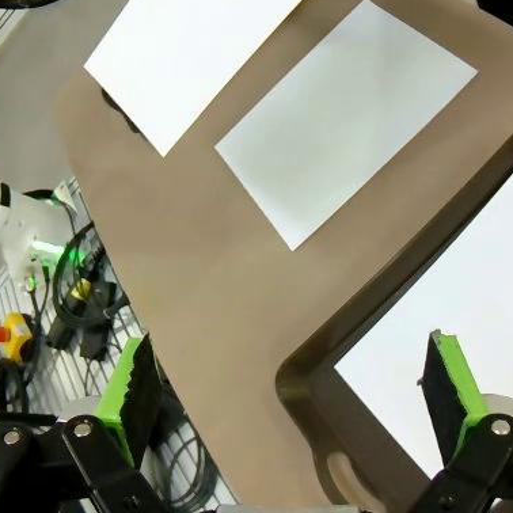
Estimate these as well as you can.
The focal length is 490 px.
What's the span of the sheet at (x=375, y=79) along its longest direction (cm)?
29.5 cm
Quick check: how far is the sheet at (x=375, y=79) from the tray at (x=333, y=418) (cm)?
39.2 cm
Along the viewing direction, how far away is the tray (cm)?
45.4 cm
